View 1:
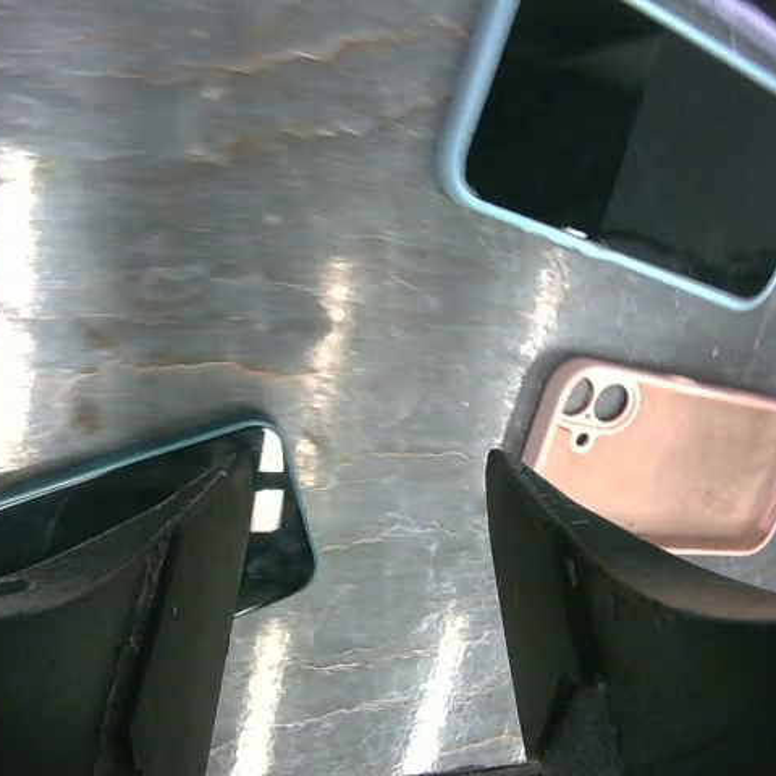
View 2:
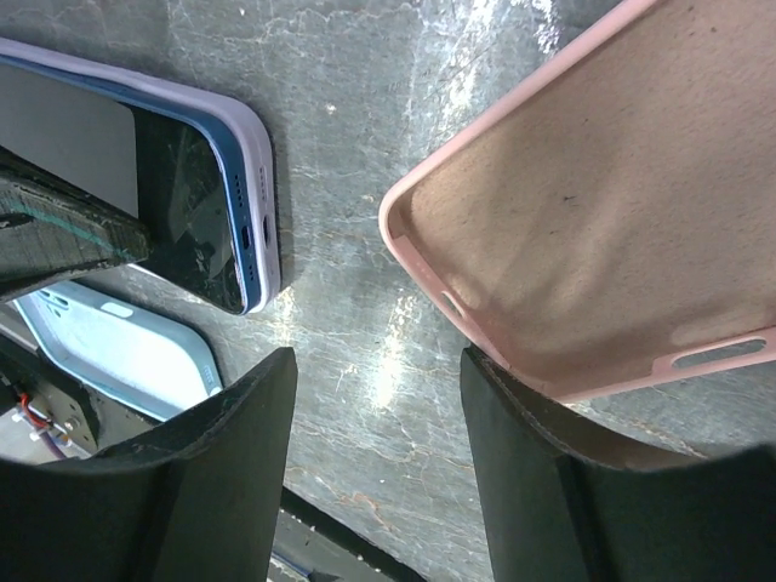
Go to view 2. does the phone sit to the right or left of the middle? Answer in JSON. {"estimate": "left"}
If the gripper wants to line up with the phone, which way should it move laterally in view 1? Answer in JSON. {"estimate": "right"}
